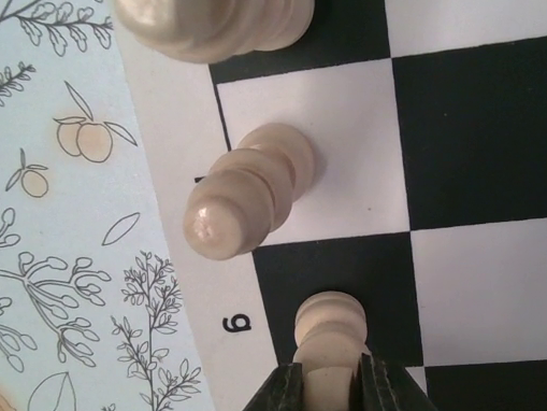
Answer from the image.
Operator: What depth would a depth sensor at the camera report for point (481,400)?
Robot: 11.1 centimetres
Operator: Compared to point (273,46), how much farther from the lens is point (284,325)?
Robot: 3.0 centimetres
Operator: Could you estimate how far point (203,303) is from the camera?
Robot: 11.9 centimetres
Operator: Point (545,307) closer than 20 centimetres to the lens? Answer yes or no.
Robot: yes
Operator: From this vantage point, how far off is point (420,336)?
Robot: 10.9 centimetres
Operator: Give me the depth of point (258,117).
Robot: 10.1 centimetres
